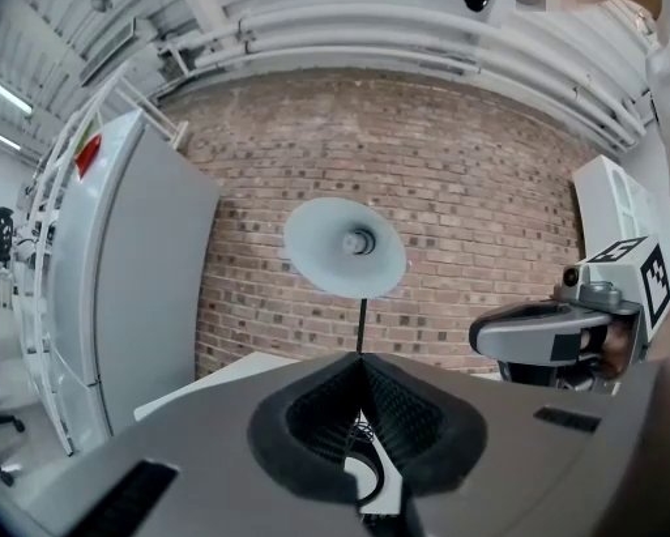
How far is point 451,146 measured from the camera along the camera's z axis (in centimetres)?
84.2

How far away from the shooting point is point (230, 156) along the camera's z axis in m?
1.005

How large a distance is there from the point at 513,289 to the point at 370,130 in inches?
44.01

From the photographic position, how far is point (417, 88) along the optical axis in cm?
90.7

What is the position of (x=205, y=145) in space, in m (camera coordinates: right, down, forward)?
(-0.867, -0.783, 1.048)

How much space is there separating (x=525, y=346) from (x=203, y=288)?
3.864ft

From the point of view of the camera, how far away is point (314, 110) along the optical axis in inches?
38.12

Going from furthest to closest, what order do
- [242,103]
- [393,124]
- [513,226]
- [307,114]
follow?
[242,103], [307,114], [393,124], [513,226]

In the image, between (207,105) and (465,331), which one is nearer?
(465,331)

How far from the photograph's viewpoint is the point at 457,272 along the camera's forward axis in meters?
0.788

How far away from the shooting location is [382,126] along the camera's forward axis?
903 millimetres

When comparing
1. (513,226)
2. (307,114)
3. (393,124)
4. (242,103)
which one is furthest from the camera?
(242,103)

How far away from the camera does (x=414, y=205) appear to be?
0.840 m

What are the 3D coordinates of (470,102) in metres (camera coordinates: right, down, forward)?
(0.864, -1.086, 0.852)

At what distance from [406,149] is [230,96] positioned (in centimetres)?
135.6

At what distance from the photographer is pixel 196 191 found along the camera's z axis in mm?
743

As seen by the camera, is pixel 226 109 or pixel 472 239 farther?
pixel 226 109

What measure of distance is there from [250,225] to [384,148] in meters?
0.788

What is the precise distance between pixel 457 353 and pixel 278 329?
0.818 metres

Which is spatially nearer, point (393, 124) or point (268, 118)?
point (393, 124)

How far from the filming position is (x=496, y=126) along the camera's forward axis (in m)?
0.815

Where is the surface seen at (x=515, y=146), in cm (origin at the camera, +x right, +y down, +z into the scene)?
(109.2, -74.2, 78.7)

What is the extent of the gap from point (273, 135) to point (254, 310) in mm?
959
